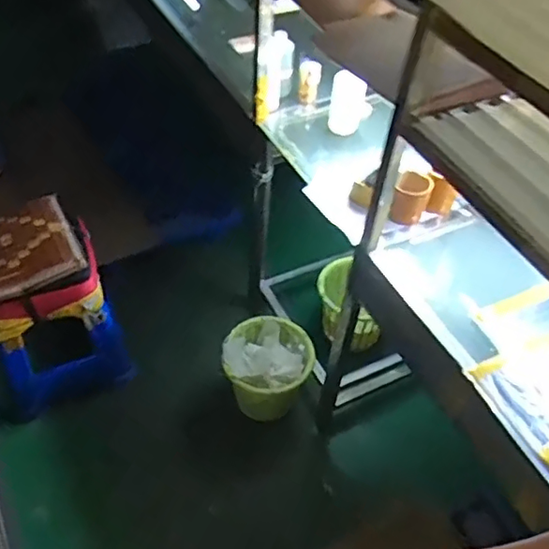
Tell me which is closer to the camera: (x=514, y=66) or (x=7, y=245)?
(x=514, y=66)

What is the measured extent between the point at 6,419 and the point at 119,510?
37.5 cm

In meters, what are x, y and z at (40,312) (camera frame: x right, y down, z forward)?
(-0.598, 0.097, 1.500)

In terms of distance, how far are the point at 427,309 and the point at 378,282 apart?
13.7cm

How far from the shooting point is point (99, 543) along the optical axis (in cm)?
144.4

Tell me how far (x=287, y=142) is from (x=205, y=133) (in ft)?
1.440

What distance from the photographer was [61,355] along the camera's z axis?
1703 mm

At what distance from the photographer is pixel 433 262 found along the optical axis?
1382mm

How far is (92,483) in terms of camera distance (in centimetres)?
152.7

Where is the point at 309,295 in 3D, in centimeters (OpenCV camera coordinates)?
(11.2, 6.8, 187.6)

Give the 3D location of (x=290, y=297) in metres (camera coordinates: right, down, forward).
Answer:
(0.053, 0.075, 1.909)

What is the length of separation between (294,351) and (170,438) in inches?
17.03

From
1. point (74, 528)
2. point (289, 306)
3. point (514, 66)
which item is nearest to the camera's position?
point (514, 66)

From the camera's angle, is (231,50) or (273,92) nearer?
(273,92)

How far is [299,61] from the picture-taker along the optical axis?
1.521 meters

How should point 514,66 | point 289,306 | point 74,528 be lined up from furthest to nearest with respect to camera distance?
point 289,306 → point 74,528 → point 514,66

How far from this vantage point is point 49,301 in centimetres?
150.1

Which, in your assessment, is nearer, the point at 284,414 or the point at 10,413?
the point at 10,413

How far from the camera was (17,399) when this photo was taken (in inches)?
61.45

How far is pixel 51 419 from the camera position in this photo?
1.587m

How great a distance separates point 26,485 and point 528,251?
4.187ft

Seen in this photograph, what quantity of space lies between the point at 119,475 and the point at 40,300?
517 mm

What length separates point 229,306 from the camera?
6.711ft
